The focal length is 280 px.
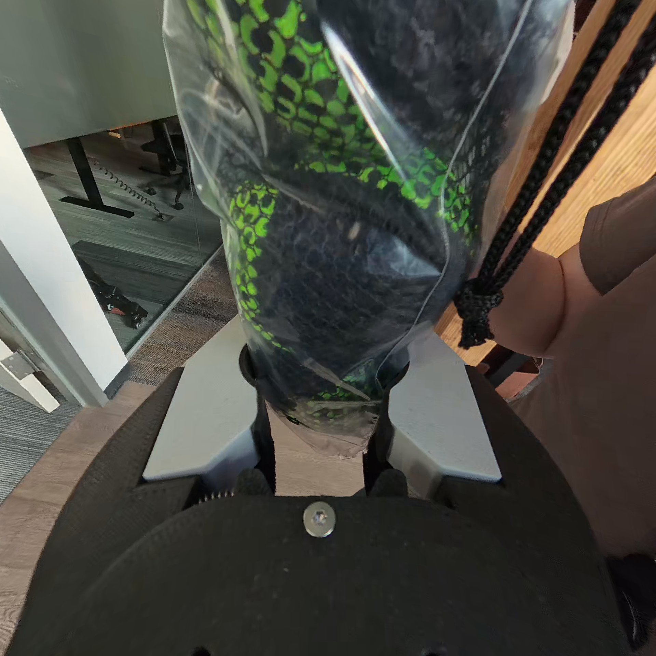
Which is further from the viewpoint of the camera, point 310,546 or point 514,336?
point 514,336

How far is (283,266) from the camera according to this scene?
68mm

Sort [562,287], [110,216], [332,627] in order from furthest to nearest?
[110,216], [562,287], [332,627]

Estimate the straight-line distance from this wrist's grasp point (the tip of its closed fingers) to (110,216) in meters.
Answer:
2.926

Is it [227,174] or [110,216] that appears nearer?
[227,174]

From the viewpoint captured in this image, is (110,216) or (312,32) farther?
(110,216)

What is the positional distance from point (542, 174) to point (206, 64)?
3.06 inches

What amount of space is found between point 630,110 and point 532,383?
1.304m

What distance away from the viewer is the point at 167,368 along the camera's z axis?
4.594 feet

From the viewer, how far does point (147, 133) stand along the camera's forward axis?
118.30 inches

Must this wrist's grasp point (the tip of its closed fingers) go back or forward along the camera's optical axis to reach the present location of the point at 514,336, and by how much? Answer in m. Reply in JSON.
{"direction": "forward", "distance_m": 0.172}

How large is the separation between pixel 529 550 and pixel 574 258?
1.153ft

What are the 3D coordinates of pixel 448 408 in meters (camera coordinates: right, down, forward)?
(0.033, 0.022, 0.076)

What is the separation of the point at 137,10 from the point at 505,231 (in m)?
1.598

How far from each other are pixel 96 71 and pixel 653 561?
5.027 ft

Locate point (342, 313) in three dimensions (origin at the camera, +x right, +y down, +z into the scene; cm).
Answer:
(0.4, -0.4, 7.3)

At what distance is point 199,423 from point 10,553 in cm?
139.6

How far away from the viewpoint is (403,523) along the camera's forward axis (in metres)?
0.049

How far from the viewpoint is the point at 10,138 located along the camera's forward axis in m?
0.673

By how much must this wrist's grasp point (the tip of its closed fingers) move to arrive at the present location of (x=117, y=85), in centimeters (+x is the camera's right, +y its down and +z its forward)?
(-75.1, -84.9, 82.9)

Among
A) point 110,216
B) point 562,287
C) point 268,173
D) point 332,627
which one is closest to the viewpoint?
point 332,627

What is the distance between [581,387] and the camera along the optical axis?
21.2 cm

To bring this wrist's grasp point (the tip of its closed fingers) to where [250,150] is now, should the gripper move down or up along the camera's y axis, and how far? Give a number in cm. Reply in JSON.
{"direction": "up", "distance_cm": 2.3}

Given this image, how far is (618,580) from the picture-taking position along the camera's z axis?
0.497 feet

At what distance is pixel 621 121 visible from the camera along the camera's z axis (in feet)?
1.368

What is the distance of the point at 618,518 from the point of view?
168 mm

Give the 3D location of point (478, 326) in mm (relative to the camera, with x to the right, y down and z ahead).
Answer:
(47, 0, 86)
